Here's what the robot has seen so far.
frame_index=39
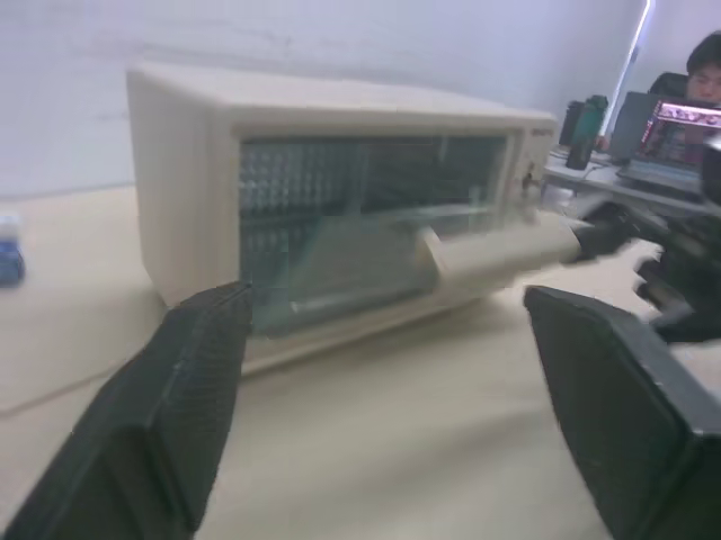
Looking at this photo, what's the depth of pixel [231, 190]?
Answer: 21.6 cm
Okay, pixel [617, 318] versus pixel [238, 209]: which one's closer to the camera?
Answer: Pixel [617, 318]
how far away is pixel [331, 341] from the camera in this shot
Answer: 30.8 cm
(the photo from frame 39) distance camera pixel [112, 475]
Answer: 5.7 cm
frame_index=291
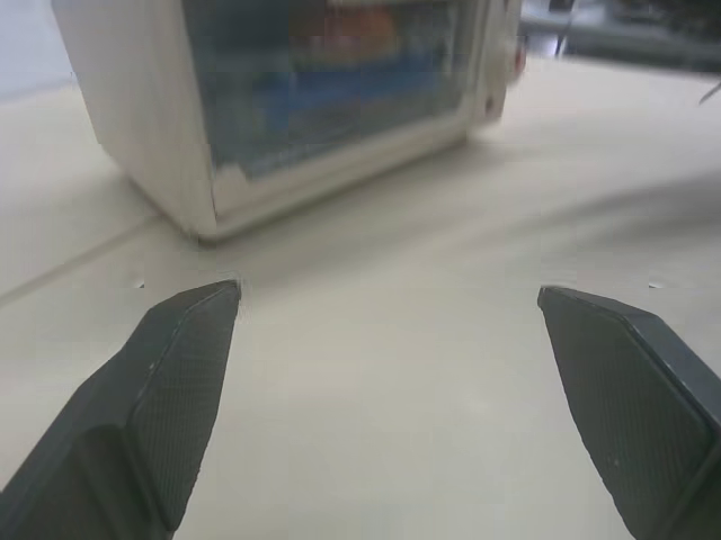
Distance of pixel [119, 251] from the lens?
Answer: 28.1 cm
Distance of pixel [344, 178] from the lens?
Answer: 31.9 cm
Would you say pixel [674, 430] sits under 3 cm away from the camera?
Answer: No
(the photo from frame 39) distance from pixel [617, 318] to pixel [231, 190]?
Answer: 18.3 cm
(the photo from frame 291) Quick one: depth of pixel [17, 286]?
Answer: 25.4 cm
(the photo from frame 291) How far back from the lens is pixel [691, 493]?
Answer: 5.9 cm
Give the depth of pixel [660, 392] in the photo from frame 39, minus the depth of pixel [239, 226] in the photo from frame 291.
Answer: -21.8 cm
